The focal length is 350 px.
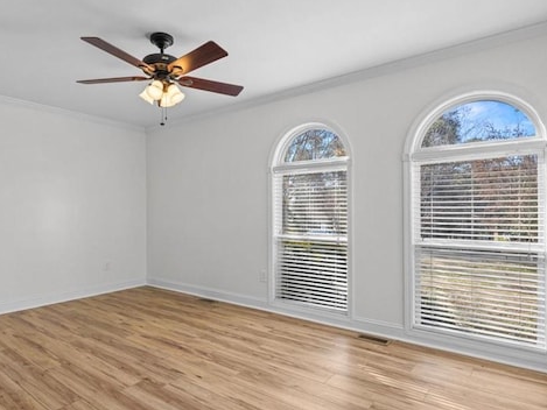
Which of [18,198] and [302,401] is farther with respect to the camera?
[18,198]

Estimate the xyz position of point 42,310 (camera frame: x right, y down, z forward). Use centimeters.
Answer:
(-284, 130, 404)

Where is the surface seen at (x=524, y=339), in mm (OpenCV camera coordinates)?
(1949, 1062, 2968)

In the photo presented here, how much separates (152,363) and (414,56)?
3474 mm

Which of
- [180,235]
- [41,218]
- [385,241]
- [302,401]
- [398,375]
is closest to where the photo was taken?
[302,401]

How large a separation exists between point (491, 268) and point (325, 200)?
5.34ft

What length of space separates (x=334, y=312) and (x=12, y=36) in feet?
12.7

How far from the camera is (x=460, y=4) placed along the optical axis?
2552 millimetres

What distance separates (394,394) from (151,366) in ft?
5.85

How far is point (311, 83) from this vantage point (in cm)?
394

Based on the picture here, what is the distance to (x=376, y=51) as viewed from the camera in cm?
321

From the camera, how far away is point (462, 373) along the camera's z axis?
2780mm

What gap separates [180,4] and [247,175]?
2.43 metres

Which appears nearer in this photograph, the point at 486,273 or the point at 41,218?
the point at 486,273

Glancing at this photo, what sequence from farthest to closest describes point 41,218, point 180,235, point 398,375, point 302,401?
1. point 180,235
2. point 41,218
3. point 398,375
4. point 302,401

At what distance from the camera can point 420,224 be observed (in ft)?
11.3

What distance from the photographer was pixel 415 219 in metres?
3.44

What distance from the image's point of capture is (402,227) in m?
3.44

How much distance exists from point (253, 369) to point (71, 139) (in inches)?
155

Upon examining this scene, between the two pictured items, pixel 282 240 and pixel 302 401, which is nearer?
pixel 302 401

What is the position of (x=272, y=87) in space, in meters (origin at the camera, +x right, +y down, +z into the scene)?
(-0.03, -1.32, 4.03)

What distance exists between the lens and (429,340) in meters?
3.31

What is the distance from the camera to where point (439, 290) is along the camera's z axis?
333 cm
